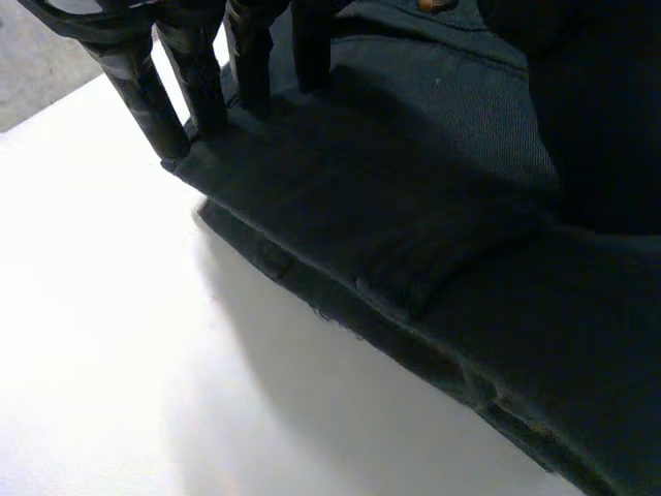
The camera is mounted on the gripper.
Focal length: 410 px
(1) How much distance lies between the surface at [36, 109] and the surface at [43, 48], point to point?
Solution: It comes to 3.2 in.
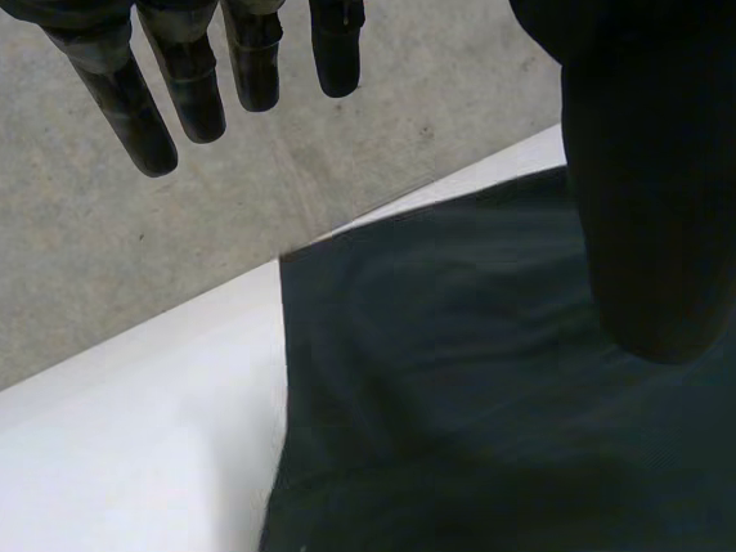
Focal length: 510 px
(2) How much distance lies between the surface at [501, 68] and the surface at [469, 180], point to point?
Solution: It comes to 7.7 in.
